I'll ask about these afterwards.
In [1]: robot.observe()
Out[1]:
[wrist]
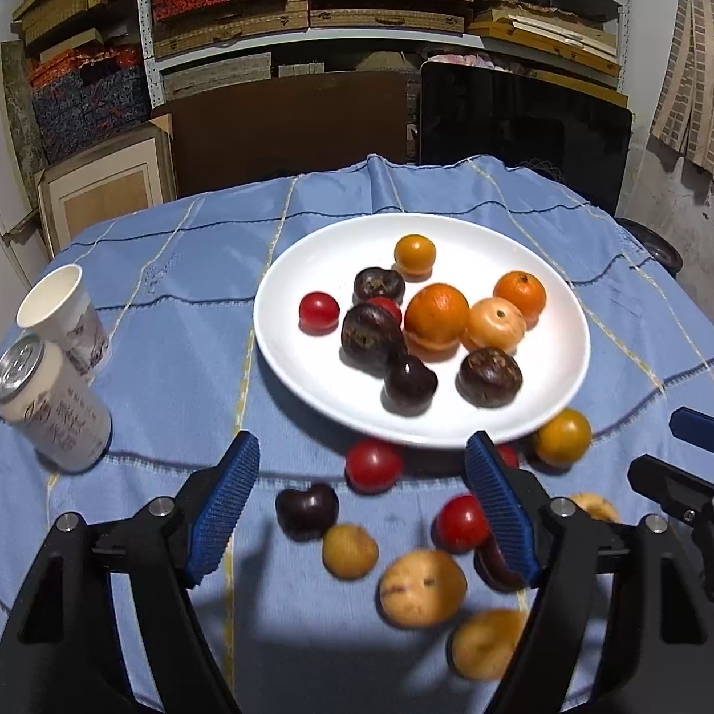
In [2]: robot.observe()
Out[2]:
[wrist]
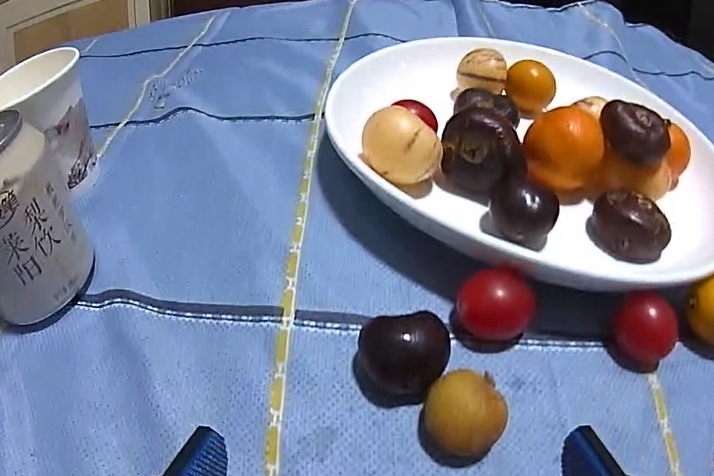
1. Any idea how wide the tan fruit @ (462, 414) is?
~28 millimetres
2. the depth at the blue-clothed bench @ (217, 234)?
~221 millimetres
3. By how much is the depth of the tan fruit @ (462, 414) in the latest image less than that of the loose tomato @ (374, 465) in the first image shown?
29 millimetres
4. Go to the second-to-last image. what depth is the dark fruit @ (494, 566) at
~142 millimetres
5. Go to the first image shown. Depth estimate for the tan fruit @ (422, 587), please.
~126 millimetres
